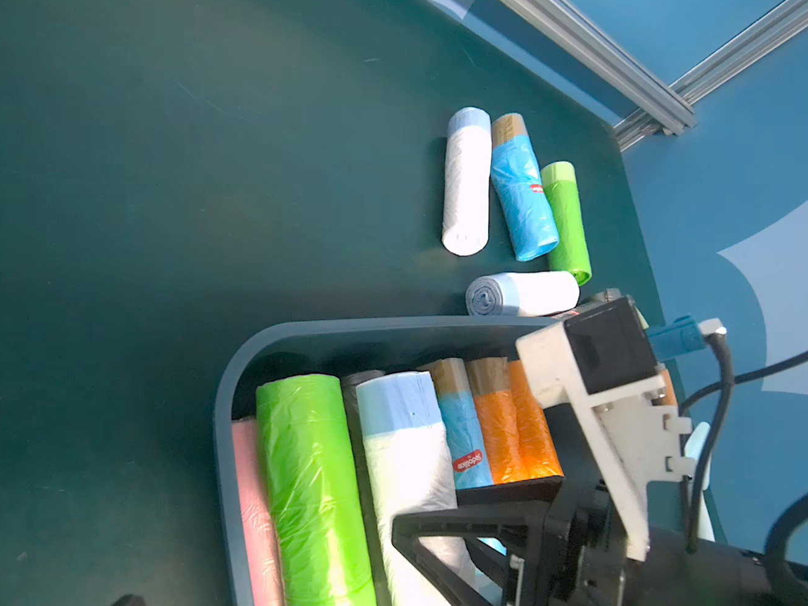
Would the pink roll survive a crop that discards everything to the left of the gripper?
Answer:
No
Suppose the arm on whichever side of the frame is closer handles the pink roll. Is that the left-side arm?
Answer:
Yes
